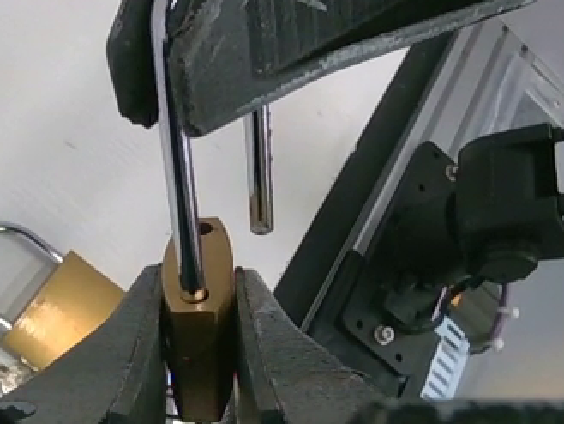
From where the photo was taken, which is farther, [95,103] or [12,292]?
[95,103]

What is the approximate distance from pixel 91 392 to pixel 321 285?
41.6 centimetres

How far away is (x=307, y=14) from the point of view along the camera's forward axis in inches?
3.87

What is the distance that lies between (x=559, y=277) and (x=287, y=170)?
11.63 inches

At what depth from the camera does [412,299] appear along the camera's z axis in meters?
0.511

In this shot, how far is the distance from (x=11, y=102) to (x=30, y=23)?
60 millimetres

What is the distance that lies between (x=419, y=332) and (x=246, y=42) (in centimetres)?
44.7

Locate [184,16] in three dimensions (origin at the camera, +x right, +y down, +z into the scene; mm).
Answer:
(-13, -26, 89)

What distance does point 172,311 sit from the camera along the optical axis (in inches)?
4.47

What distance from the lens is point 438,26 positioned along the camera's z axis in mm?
116

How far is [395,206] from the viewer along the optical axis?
1.773 ft

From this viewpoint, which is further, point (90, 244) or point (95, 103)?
point (95, 103)

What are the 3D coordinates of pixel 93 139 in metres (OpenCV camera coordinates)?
(-0.122, -0.047, 0.424)

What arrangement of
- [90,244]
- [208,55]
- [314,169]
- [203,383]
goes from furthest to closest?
[314,169], [90,244], [203,383], [208,55]

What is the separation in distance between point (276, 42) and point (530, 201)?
352mm

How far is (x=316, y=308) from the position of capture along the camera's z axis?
48.1 cm

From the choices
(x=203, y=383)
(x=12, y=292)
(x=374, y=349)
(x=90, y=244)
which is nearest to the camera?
(x=203, y=383)

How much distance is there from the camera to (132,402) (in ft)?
0.252

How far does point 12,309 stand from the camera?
365 millimetres

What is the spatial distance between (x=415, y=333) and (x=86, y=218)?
25.7 cm

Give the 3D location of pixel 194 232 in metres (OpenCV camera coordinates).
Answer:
(-0.014, 0.003, 0.109)

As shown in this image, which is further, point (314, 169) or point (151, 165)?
point (314, 169)

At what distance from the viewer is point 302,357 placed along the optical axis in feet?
0.311
